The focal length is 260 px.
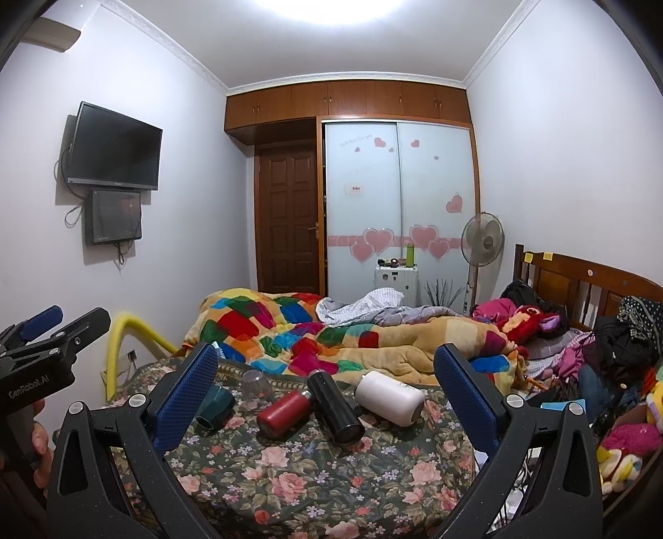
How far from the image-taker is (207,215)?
84.74 inches

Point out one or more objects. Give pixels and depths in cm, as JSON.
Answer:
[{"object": "white cylindrical bottle", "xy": [389, 397], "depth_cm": 43.8}]

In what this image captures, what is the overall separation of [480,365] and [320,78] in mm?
2661

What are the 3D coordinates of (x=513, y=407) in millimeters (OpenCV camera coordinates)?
(64, 45, 60)

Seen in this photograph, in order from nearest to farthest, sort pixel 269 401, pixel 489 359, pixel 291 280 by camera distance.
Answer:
pixel 269 401 < pixel 489 359 < pixel 291 280

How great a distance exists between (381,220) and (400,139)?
820 millimetres

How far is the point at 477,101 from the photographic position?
166.5cm

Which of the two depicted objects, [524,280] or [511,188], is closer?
[524,280]

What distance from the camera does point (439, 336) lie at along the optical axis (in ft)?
2.59

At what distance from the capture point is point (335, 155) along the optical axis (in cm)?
221.4

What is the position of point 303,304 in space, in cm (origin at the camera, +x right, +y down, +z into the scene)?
(-10.4, 15.6, 130.3)

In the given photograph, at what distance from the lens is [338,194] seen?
2277 millimetres

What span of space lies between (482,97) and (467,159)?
672 millimetres

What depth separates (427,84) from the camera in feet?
6.24

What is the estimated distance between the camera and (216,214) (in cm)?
231.2

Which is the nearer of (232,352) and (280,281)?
(232,352)

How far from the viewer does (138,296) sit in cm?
130.2

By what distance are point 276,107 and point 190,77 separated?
94.1 cm
